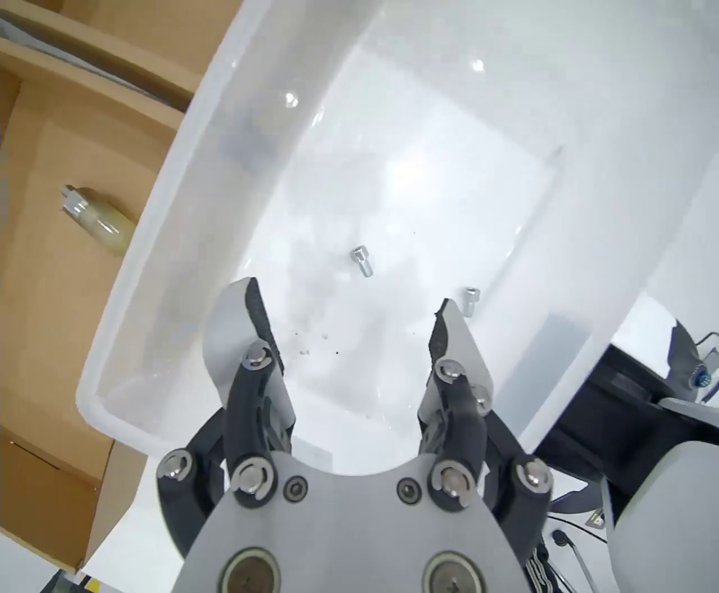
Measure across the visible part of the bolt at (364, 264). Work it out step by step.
Actual size ≈ 2.4 cm
Edges: (356, 248), (370, 276)
Size in pixels = sqrt((370 - 356)^2 + (276 - 248)^2) = 31 px
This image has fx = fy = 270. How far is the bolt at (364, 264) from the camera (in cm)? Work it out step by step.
Depth = focal length * actual size / size in pixels = 270 * 2.4 / 31 = 20.9 cm
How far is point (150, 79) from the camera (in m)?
0.12
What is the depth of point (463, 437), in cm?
6.9
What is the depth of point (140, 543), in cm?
23.5
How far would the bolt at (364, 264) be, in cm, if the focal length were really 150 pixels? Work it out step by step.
Depth = focal length * actual size / size in pixels = 150 * 2.4 / 31 = 11.6 cm
